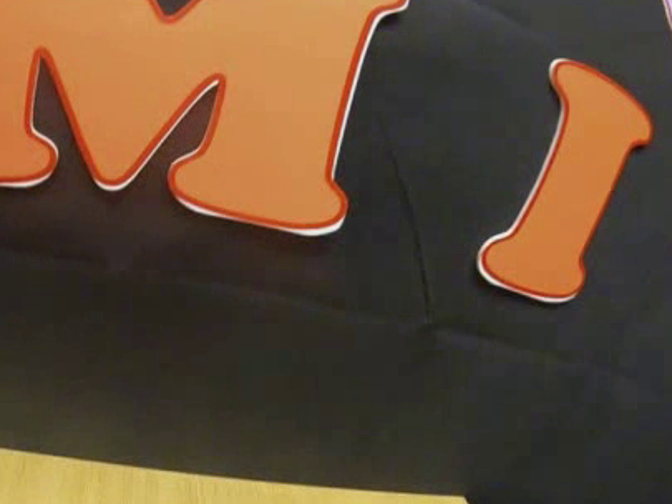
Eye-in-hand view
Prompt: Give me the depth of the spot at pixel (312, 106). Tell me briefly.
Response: 46.1 cm, roughly.

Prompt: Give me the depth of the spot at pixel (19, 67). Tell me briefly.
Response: 38.2 cm, roughly.

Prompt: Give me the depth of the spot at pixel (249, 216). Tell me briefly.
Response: 48.4 cm, roughly.

